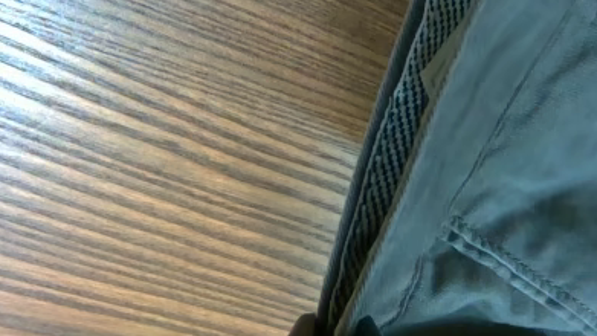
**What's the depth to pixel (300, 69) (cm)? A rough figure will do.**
approx. 13 centimeters

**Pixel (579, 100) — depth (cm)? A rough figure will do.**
approx. 14 centimeters

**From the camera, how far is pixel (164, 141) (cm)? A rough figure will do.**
approx. 14 centimeters

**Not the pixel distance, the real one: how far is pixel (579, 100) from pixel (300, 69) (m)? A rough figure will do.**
approx. 0.08 meters

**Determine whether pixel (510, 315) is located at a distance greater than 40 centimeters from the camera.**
no

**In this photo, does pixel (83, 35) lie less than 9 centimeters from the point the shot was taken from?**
no

